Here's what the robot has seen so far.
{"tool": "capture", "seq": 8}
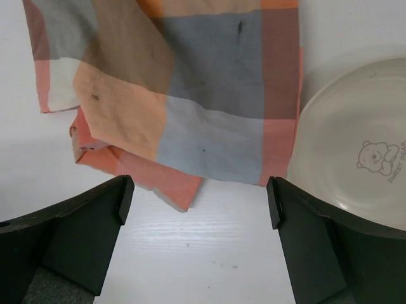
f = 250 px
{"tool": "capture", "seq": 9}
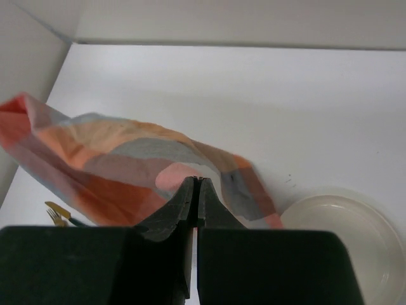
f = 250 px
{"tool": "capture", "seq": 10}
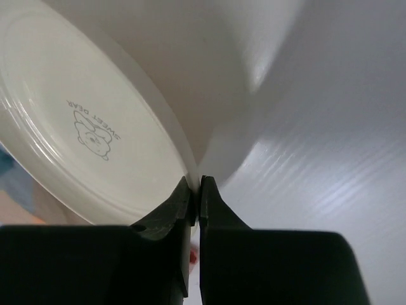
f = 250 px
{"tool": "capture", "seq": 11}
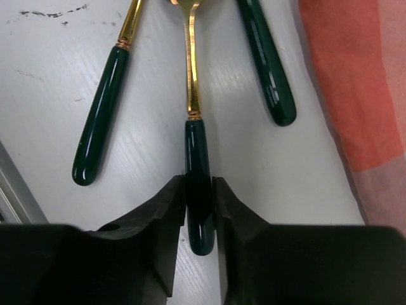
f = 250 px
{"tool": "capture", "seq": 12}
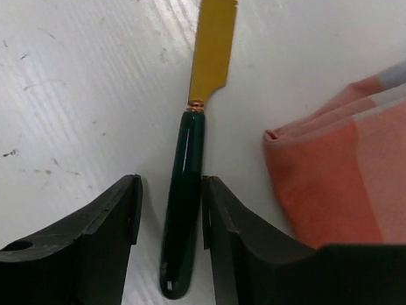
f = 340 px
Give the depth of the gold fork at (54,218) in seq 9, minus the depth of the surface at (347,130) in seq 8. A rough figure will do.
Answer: 0.40 m.
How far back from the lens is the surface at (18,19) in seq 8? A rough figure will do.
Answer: Approx. 0.31 m.
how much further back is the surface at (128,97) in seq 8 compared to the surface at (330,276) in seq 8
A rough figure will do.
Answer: Approx. 0.18 m.
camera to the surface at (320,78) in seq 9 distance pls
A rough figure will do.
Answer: Approx. 0.52 m.
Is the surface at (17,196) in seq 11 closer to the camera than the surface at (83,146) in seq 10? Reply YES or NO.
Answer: YES.
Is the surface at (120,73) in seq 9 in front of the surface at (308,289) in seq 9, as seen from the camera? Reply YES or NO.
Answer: NO.
